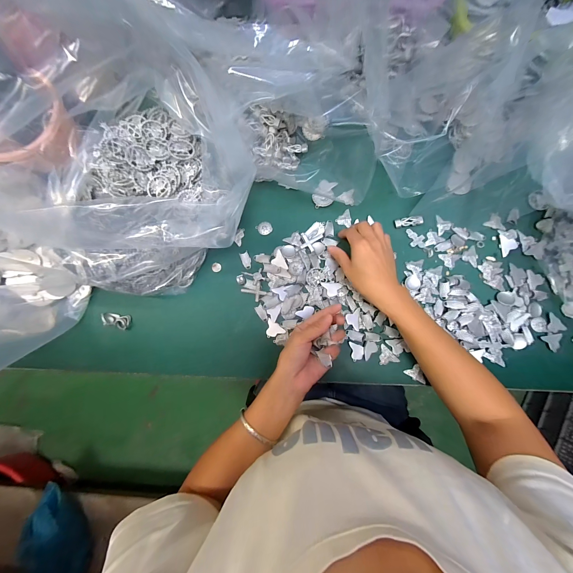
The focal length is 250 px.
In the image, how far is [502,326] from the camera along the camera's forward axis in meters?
0.392

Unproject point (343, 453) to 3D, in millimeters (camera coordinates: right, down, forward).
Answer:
(53, 156, 235)

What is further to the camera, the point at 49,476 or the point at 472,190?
the point at 49,476

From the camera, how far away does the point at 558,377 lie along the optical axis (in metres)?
0.388

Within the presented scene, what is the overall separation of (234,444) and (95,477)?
3.892ft

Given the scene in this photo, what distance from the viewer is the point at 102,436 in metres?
1.028

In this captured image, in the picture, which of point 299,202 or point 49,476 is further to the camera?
point 49,476

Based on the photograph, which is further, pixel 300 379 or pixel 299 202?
pixel 299 202

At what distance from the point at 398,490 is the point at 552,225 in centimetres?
47.2

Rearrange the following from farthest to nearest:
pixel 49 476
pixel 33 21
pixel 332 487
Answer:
pixel 49 476
pixel 33 21
pixel 332 487

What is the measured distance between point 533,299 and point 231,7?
26.84 inches

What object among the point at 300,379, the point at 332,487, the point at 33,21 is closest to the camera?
the point at 332,487

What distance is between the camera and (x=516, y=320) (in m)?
0.392

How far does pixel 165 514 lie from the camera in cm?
24.9

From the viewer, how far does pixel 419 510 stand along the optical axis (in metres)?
0.194

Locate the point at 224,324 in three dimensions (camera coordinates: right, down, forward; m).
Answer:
(-0.103, 0.062, 0.414)

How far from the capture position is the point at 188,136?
0.356 meters

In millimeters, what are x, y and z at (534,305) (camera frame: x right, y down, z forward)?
(392, 30, 396)

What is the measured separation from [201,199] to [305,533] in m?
0.366

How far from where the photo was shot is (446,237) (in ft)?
1.367

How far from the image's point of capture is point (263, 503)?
0.664 ft

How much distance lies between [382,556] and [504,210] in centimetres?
50.4

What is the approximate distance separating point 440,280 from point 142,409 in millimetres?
1203
